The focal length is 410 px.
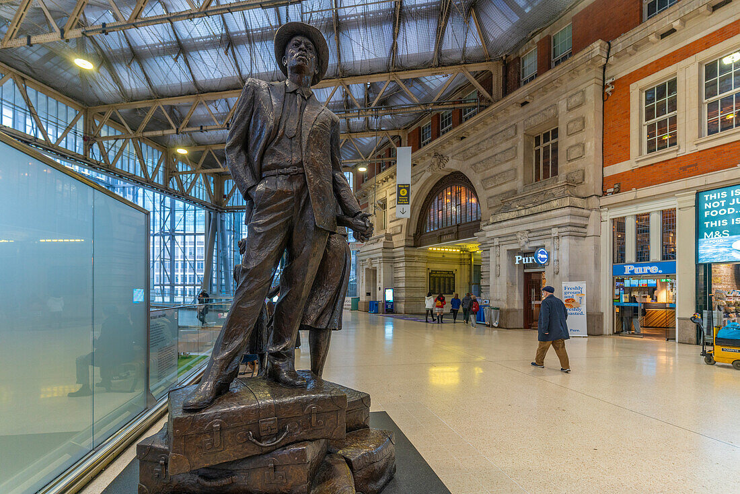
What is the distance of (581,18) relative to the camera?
1398cm

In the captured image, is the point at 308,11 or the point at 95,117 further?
the point at 95,117

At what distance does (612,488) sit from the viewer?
2574mm

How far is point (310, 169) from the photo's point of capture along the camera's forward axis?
2.49 metres

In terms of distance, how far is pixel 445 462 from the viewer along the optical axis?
299 centimetres

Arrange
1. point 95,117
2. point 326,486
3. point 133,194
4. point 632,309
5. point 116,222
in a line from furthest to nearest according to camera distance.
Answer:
1. point 133,194
2. point 95,117
3. point 632,309
4. point 116,222
5. point 326,486

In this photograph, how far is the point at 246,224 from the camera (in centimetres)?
261

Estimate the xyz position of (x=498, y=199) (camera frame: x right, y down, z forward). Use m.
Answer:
(5.32, -1.97, 17.20)

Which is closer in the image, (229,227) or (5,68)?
(5,68)

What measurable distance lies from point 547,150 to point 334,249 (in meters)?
15.2

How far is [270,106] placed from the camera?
253 centimetres

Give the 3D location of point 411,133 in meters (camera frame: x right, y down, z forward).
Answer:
(2.50, -6.84, 25.00)

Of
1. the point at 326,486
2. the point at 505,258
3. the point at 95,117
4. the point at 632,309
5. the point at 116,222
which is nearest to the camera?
the point at 326,486

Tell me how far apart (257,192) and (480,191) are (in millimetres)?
16886

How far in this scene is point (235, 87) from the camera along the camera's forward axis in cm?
1591

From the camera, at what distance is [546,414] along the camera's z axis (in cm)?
418

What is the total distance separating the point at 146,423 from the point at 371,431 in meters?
2.26

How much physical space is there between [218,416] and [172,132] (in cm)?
1914

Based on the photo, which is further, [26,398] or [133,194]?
[133,194]

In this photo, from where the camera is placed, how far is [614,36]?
508 inches

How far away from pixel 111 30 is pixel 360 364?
11013 millimetres

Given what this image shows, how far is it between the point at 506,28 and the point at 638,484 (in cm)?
1645

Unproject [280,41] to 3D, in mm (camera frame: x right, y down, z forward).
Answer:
(-601, -1376, 2775)
